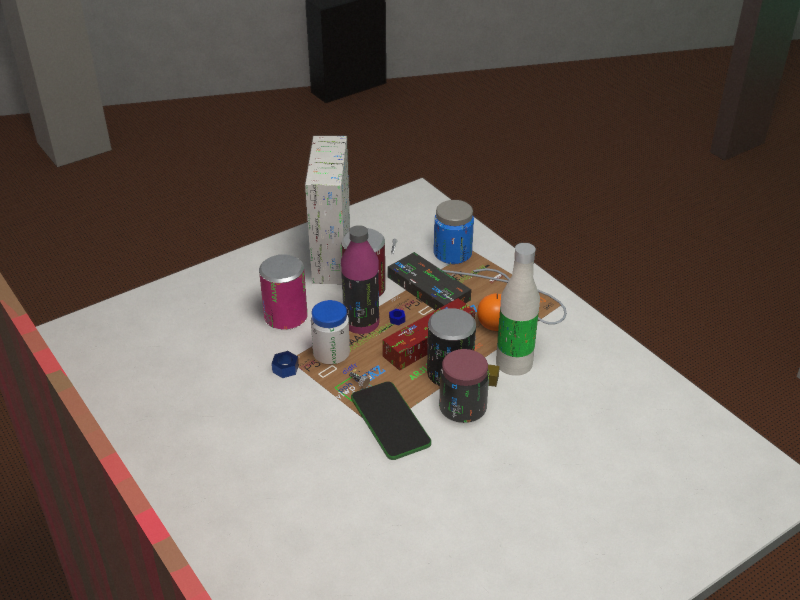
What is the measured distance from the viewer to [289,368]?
5.353 ft

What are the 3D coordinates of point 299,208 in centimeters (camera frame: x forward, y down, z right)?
(356.6, -31.8, -34.9)

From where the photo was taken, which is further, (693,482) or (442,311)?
(442,311)

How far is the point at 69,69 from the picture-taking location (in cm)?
359.4

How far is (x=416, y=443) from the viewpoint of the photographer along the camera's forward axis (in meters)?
1.521

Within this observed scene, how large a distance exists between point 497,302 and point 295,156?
7.447ft

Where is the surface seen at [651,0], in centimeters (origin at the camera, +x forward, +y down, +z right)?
(432.5, -126.3, 106.1)

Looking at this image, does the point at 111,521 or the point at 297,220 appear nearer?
the point at 111,521

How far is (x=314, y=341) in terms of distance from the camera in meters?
1.642

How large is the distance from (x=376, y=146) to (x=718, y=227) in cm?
128.2

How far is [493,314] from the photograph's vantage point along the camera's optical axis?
169.0 cm

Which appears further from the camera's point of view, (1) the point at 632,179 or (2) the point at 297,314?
(1) the point at 632,179

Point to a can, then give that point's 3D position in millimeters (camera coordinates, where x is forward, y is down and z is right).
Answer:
[448,338], at (1552, 58, 73)

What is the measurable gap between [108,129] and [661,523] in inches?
123.00

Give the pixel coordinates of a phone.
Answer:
(391, 420)

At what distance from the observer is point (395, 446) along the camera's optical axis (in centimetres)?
151.6

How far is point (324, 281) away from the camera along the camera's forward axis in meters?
1.821

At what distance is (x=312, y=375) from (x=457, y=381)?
0.263 metres

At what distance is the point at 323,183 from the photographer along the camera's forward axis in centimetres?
169.5
